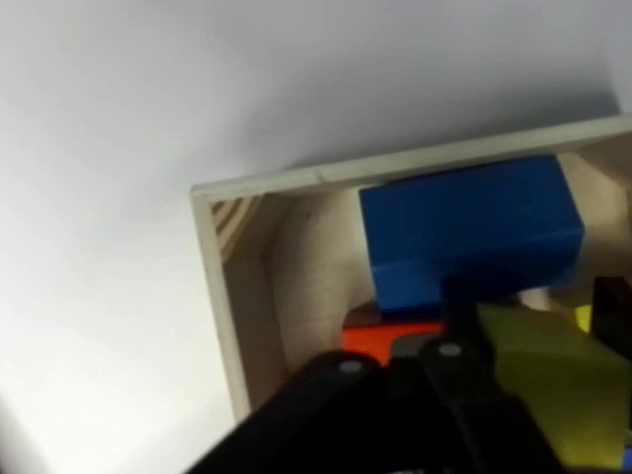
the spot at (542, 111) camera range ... 21.9 cm
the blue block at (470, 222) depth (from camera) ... 18.4 cm
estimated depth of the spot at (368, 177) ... 16.9 cm
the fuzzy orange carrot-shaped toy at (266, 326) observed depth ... no fuzzy orange carrot-shaped toy in this image
